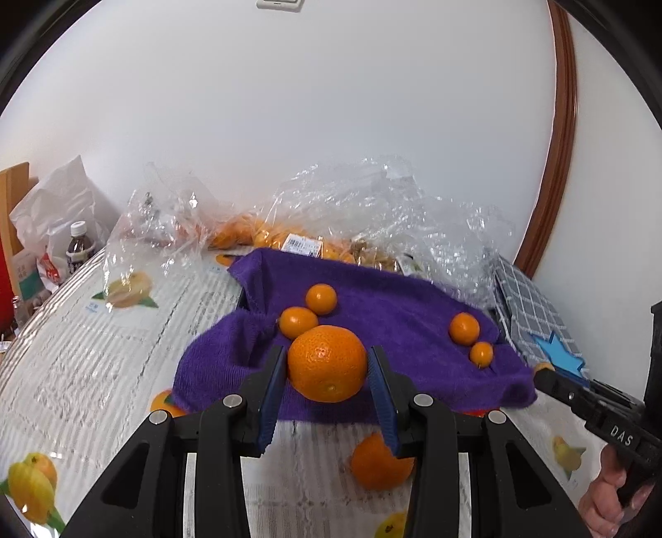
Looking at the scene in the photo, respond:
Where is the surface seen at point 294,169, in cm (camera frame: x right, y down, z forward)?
(-6.0, -22.2, 44.0)

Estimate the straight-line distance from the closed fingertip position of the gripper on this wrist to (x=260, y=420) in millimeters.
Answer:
66

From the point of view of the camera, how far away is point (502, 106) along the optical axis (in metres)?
0.393

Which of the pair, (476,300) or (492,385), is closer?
(492,385)

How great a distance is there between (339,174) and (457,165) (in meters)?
0.293

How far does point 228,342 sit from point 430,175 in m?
0.509

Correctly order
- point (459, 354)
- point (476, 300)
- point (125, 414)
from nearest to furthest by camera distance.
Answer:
1. point (125, 414)
2. point (459, 354)
3. point (476, 300)

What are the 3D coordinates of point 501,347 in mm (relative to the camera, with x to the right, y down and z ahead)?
(233, 81, 275)

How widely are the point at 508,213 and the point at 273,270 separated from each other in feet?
2.073

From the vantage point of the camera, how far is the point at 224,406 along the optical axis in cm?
7.0

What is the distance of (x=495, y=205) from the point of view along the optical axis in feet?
1.734

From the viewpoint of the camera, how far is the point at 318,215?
16.62 inches

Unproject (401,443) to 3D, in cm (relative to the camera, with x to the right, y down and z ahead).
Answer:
(2.2, 4.5, 6.2)

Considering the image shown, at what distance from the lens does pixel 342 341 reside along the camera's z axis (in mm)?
112

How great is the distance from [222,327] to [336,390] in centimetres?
11.1

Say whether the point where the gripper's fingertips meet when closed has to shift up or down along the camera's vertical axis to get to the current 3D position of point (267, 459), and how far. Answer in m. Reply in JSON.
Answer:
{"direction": "down", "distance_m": 0.077}

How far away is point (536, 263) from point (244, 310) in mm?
785

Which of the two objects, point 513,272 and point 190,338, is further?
point 513,272

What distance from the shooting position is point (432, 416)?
65 millimetres

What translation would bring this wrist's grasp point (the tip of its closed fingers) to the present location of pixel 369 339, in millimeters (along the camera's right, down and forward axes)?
(46, 22, 137)

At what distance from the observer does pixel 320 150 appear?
431 millimetres

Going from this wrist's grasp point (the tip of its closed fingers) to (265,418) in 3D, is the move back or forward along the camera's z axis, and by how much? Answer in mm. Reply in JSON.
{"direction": "back", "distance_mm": 60}

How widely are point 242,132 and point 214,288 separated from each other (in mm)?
308

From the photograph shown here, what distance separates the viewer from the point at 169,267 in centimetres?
26.5

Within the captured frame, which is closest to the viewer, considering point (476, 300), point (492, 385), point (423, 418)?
point (423, 418)

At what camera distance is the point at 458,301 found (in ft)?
1.157

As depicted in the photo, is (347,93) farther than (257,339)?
Yes
